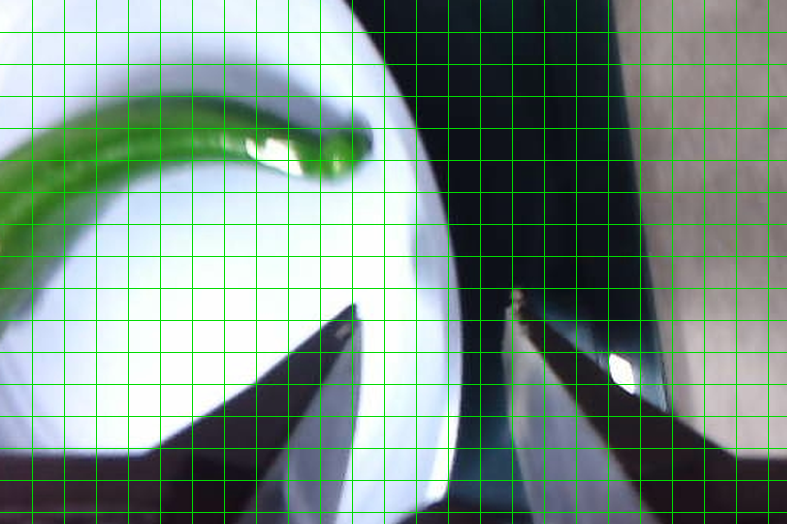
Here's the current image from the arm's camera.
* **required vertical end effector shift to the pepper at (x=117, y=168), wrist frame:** Up by 1.9 centimetres.
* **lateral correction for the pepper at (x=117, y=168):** Left.
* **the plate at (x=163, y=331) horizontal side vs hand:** Left.
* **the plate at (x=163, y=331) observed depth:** 18.9 centimetres.
